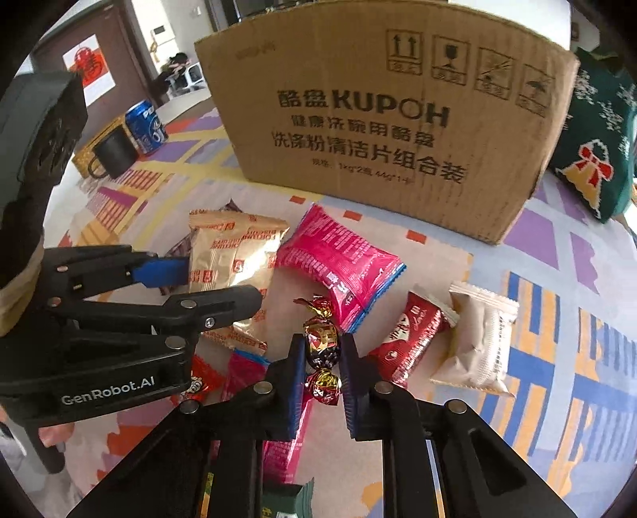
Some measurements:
Operator: Need to know the nearer one: the spot at (223,412) or the spot at (398,122).
Robot: The spot at (223,412).
Operator: how far is it the spot at (360,207) to the spot at (398,122)
(in millimeters) Write numbers in words.
Robot: Eighty millimetres.
Operator: what is distance of the spot at (447,397) to the camera
(in millimeters) Write numbers in words.
Robot: One hundred nine millimetres.
Operator: From where this photo was taken, how far away is the spot at (360,207)? (in millimeters) Write numbers in words.
Robot: One hundred eighty-two millimetres.
Operator: Work out how far the spot at (322,375) is from the camera's viewpoint. (in millimeters) Write numbers in words.
Robot: One hundred ten millimetres.
Operator: Need depth of the spot at (431,86) from the camera. (in millimeters) Write numbers in words.
Robot: Eighty-two millimetres.
Operator: What's the camera depth reading for the spot at (133,332)? (in millimeters) Write numbers in words.
Robot: Sixty-nine millimetres.
